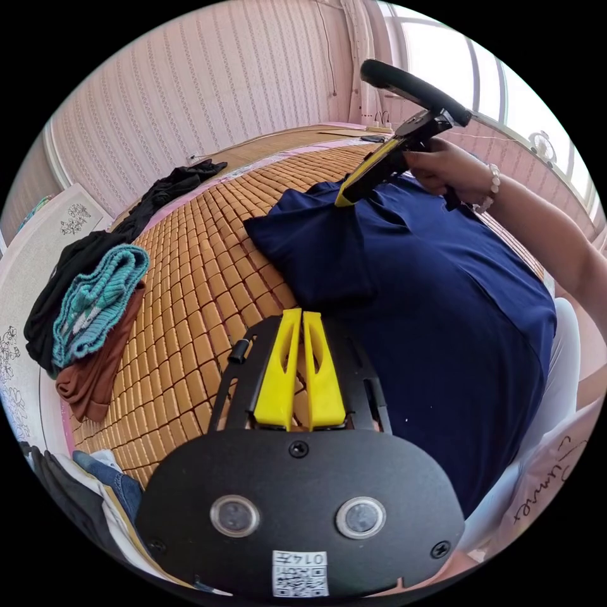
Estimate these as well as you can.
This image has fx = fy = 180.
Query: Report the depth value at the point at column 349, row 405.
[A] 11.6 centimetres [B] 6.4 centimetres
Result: [B] 6.4 centimetres
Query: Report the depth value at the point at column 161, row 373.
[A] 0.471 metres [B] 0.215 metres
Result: [B] 0.215 metres
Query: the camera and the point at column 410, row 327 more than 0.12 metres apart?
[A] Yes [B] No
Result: [A] Yes
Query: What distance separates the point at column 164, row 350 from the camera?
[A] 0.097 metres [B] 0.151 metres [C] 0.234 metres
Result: [C] 0.234 metres
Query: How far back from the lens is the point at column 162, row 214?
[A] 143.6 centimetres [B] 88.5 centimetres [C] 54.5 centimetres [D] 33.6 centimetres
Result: [C] 54.5 centimetres
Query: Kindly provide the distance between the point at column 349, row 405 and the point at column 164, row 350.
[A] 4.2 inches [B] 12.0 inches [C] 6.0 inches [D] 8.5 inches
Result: [B] 12.0 inches
